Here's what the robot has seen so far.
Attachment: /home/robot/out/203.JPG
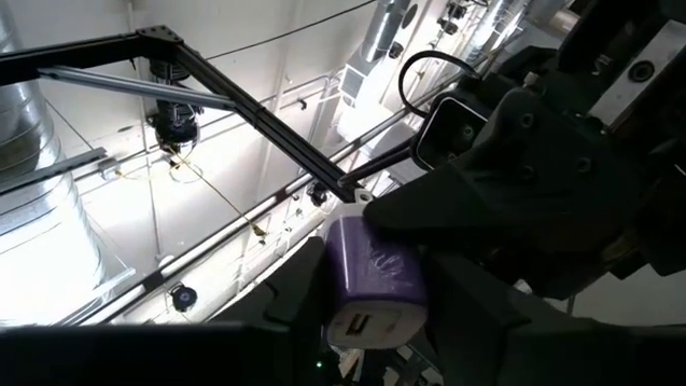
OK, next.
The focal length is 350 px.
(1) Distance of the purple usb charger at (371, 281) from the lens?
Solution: about 9 centimetres
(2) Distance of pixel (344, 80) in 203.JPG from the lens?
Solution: about 339 centimetres
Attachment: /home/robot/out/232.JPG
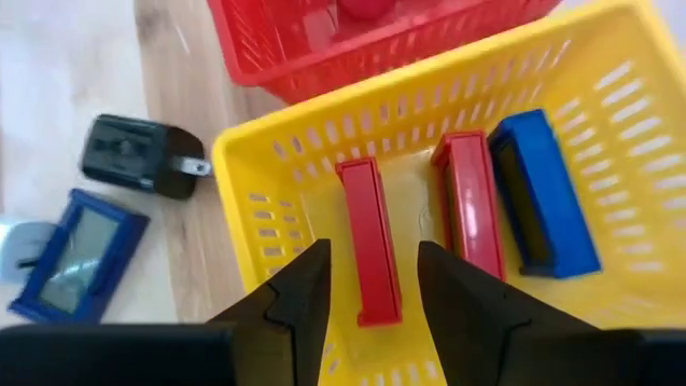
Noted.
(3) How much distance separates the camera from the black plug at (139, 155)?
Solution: about 15 centimetres
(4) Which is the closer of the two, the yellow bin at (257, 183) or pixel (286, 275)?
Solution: pixel (286, 275)
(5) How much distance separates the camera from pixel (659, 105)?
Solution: about 12 centimetres
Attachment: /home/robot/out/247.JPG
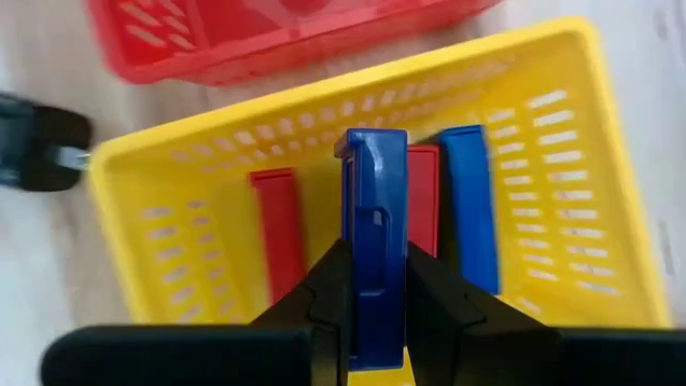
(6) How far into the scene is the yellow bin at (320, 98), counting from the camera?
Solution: about 10 centimetres
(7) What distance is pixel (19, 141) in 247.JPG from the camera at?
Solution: about 12 centimetres
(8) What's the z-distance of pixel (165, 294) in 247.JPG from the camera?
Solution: about 10 centimetres
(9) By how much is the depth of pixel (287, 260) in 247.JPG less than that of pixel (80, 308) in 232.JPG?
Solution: 4 centimetres
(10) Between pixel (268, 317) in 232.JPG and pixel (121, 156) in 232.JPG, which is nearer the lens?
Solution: pixel (268, 317) in 232.JPG
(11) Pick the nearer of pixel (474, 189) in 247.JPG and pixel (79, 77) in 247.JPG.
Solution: pixel (474, 189) in 247.JPG
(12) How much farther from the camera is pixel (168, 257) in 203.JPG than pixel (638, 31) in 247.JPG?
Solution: 300 centimetres
